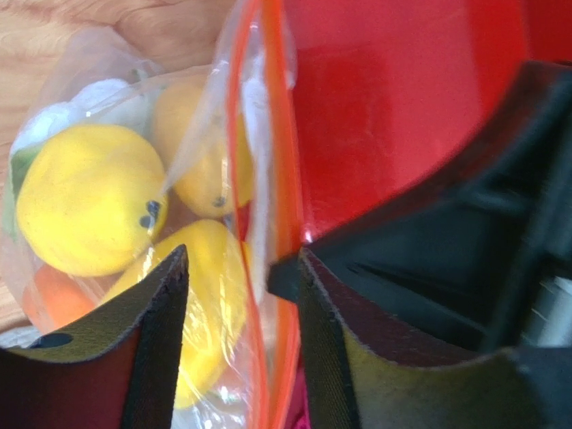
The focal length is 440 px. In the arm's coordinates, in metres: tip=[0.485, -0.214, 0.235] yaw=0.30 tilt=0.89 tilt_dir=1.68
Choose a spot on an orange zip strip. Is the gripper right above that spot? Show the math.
Orange zip strip: at (277, 105)
Spot straight below the gripper: (224, 244)
Offset right in the image ≈ 0.019 m
Offset up in the image ≈ 0.057 m
Image right, in the arm's axes = (cos(yaw), sin(yaw)) = (cos(0.30), sin(0.30)) = (0.955, 0.296)
Image up, in the arm's axes = (-sin(yaw), cos(yaw)) = (-0.296, 0.955)
Move = offset right · image right + offset up · image up = 0.019 · (0.955, 0.296) + 0.057 · (-0.296, 0.955) = (0.001, 0.060) m
Goal = tip + move = (0.485, -0.214) + (0.001, 0.060) = (0.486, -0.154) m
Length of the move = √(0.001² + 0.060²) = 0.060 m
Lined up (within 0.02 m)? 0.060 ≥ 0.02, so no
